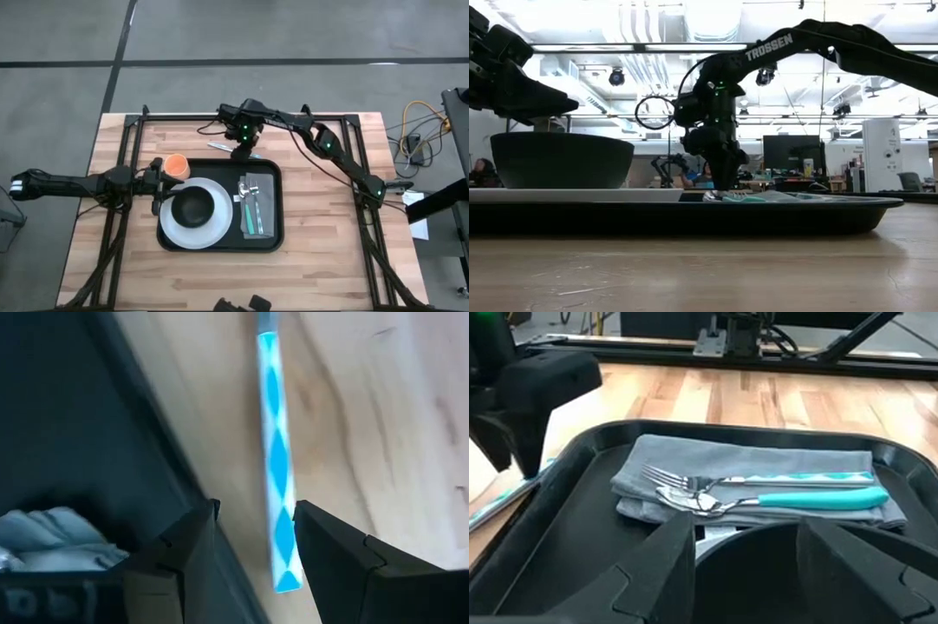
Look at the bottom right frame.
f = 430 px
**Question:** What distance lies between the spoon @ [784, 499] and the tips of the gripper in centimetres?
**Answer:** 25.2 cm.

